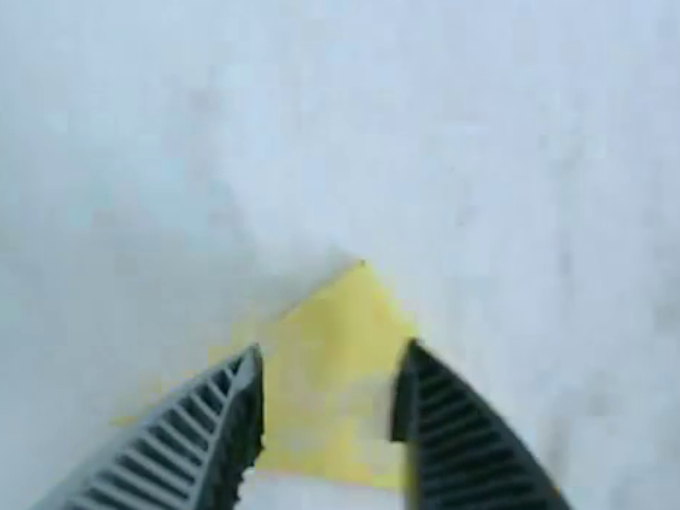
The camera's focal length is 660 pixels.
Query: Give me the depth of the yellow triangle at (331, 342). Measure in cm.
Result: 14.6
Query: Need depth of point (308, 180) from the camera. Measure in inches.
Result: 5.9
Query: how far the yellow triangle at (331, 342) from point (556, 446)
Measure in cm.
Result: 5.6
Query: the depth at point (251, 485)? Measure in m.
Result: 0.152
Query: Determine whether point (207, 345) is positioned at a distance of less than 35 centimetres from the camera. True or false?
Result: true
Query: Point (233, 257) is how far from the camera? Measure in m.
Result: 0.151
